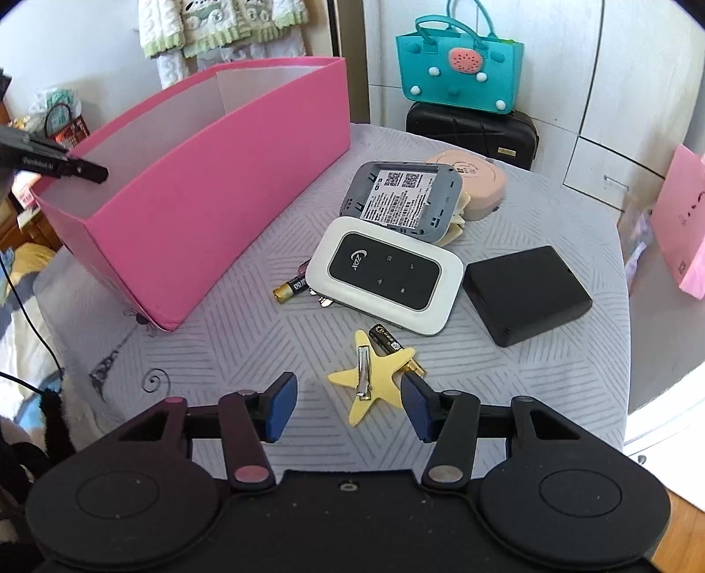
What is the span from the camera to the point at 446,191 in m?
0.205

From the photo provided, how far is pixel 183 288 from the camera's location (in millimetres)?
209

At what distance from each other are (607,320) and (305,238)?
0.849 feet

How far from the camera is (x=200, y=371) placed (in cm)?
19.9

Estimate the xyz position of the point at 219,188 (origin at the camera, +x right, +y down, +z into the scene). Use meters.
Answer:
(-0.087, -0.082, 0.203)

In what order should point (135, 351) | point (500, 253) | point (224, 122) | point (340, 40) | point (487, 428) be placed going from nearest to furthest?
point (487, 428) → point (224, 122) → point (135, 351) → point (500, 253) → point (340, 40)

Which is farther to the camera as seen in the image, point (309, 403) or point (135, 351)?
point (135, 351)

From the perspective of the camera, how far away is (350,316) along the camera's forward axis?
0.217 meters

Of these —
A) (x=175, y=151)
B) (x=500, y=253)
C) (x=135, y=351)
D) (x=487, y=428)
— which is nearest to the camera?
(x=487, y=428)

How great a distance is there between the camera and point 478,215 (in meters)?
0.262

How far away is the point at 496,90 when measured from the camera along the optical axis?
0.627 m

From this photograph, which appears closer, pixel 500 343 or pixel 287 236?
pixel 500 343

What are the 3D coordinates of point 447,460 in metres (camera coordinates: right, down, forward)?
(0.021, 0.032, 0.062)

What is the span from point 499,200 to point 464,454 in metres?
0.269

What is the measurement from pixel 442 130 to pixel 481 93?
15.5 centimetres

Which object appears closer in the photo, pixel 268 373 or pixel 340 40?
pixel 268 373

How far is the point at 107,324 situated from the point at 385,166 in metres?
0.271

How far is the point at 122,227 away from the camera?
5.78 inches

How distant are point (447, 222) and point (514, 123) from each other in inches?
29.35

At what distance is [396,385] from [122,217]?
0.594 feet

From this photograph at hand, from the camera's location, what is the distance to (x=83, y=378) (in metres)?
0.198

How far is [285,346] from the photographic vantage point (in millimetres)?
207

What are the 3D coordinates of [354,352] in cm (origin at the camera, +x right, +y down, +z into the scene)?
(0.5, 2.8, 20.2)
